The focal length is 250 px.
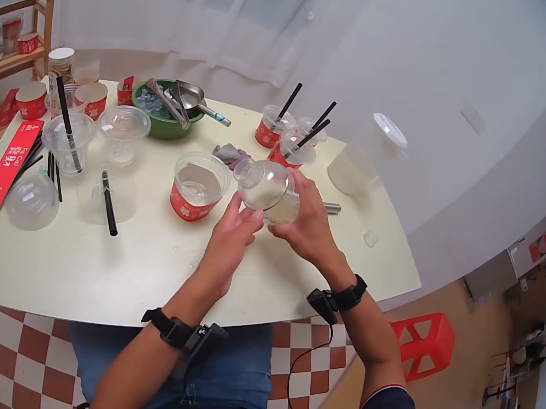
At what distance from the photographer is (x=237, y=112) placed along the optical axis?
69.4 cm

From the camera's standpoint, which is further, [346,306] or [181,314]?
[346,306]

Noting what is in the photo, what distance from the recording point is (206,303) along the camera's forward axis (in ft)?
0.957

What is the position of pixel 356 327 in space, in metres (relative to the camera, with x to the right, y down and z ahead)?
(0.151, 0.208, 0.380)

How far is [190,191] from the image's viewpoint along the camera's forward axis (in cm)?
44.9

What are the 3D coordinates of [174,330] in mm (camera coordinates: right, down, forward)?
(-116, 158, 267)

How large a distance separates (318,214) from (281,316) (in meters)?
0.197

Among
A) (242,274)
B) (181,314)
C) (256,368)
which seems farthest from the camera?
(256,368)

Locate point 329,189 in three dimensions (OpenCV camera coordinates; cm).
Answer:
(17.5, -4.6, 75.9)

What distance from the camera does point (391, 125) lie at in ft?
2.054

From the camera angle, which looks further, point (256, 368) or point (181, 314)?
point (256, 368)

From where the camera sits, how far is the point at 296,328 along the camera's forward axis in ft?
4.177

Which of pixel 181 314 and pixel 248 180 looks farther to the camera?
pixel 248 180

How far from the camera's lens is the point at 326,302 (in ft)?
1.292

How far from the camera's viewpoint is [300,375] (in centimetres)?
111.7

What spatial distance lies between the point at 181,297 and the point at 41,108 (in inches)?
20.11

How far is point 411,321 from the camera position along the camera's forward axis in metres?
1.477

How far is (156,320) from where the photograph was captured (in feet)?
0.883

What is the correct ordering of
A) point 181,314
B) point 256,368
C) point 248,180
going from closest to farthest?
point 181,314
point 248,180
point 256,368

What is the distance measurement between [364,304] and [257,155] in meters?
0.417

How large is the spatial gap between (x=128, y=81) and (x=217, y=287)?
0.517 m

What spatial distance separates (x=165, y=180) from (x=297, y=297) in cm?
34.3

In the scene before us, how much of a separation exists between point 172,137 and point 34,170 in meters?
0.312
